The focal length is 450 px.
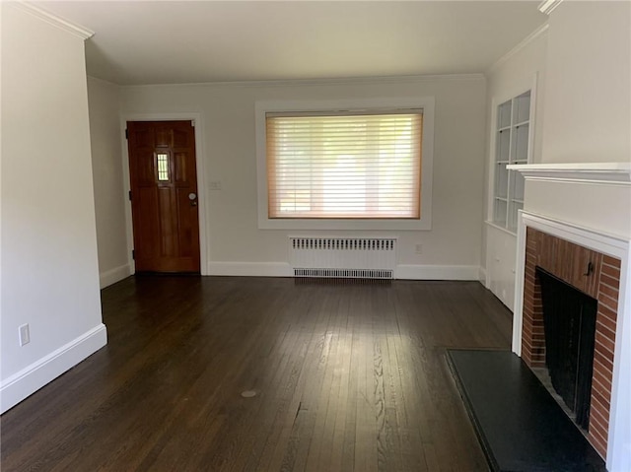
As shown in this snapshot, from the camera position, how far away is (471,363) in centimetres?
293

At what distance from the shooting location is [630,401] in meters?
1.80

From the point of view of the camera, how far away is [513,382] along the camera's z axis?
265 centimetres

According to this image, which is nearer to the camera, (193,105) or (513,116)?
(513,116)

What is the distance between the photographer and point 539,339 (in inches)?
112

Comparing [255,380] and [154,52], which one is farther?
[154,52]

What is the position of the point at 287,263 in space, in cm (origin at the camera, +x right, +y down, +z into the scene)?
(-35, 34, 557)

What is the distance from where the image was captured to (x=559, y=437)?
2111 millimetres

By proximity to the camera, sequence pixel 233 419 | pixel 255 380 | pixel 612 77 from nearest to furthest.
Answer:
pixel 612 77
pixel 233 419
pixel 255 380

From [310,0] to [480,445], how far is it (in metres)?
2.65

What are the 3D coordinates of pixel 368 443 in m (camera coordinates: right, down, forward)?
(0.26, 1.03, 2.21)

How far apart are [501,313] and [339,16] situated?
2904 millimetres

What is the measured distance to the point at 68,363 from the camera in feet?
10.0

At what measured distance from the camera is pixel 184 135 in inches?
216

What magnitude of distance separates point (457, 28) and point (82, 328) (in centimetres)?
351

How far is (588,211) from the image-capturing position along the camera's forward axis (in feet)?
7.11

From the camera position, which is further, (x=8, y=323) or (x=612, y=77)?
(x=8, y=323)

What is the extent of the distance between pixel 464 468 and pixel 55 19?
3498 mm

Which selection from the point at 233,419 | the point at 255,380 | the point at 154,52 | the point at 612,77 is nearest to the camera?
the point at 612,77

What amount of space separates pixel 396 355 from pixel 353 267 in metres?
2.25

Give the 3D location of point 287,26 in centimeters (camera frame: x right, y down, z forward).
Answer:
(-20, -150, 320)

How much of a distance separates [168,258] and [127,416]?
3.43 metres

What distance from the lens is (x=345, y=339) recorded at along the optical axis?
3535 mm
